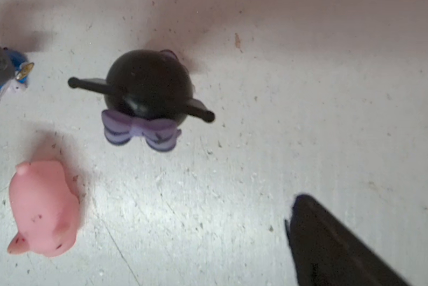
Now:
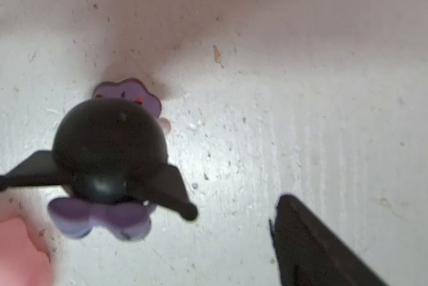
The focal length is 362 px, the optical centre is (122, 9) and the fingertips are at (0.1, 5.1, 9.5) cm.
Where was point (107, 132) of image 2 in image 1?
[151, 67]
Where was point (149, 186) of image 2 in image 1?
[180, 104]
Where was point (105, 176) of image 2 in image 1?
[147, 97]
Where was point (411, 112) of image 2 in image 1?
[397, 107]
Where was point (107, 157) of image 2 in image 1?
[150, 83]
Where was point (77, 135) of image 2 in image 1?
[128, 65]
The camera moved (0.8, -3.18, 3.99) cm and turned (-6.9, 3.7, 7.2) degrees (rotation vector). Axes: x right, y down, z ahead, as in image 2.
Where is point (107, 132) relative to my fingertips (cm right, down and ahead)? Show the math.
In image 1: (151, 67)
Lens distortion: small
With the camera's turn undone = (151, 67) rotated by (6.9, -3.7, -7.2) degrees = (132, 20)
Parallax in y = 20 - 132 = -112 px
Pixels from centre = 20 - 9 = 11 px
Depth = (focal length * move down - pixels from centre * move ahead) / parallax = (362 * (-3.18) - 11 * 3.99) / (-112) = (-1151.16 - 43.89) / (-112) = -1195.05 / (-112) = 10.7 cm
Right of the camera ~ -0.4 cm
Down from the camera ~ 3.3 cm
From the fingertips = (right, down, depth) - fingertips = (-0.4, 3.3, 10.7) - (0.1, 5.1, 9.5) = (-0.5, -1.8, 1.2) cm
Between the fingers? no
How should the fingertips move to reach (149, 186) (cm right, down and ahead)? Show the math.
In image 1: (180, 104)
Lens distortion: small
With the camera's turn undone = (180, 104) rotated by (6.9, -3.7, -7.2) degrees = (164, 52)
Parallax in y = 52 - 186 = -134 px
Pixels from centre = 52 - 9 = 43 px
Depth = (focal length * move down - pixels from centre * move ahead) / parallax = (362 * (-3.18) - 43 * 3.99) / (-134) = (-1151.16 - 171.57) / (-134) = -1322.73 / (-134) = 9.9 cm
Right of the camera ~ 0.7 cm
Down from the camera ~ 4.5 cm
From the fingertips = (right, down, depth) - fingertips = (0.7, 4.5, 9.9) - (0.1, 5.1, 9.5) = (0.6, -0.6, 0.4) cm
Between the fingers? maybe
